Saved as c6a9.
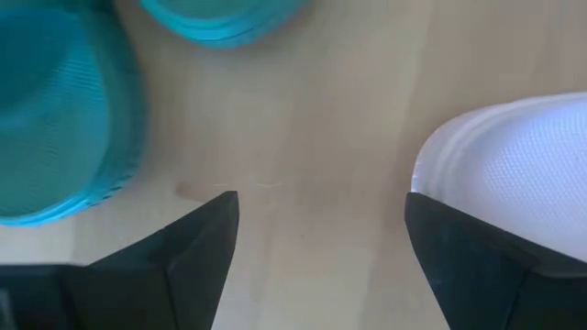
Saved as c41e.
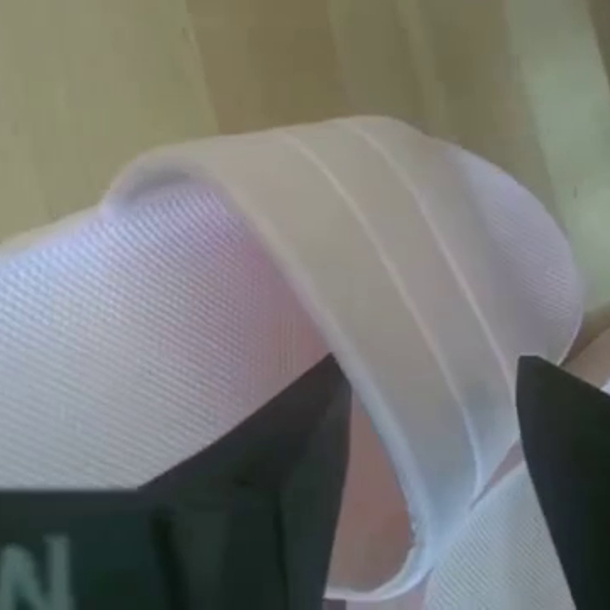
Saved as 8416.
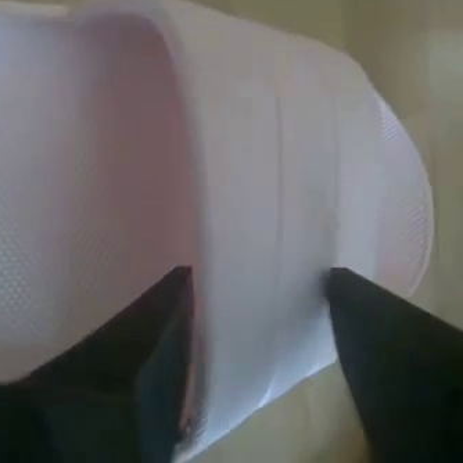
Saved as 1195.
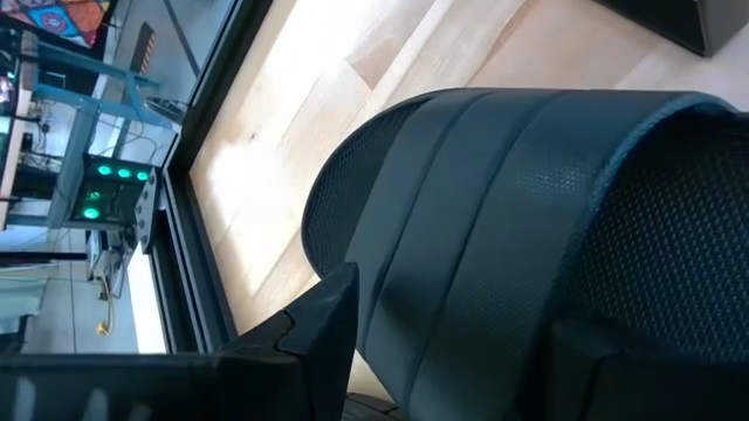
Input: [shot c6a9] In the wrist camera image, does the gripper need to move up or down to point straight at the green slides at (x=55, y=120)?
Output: up
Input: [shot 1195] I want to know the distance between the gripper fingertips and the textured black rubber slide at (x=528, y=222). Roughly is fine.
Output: ~0.04 m
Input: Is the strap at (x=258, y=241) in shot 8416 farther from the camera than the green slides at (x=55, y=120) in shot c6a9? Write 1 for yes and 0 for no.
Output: 0
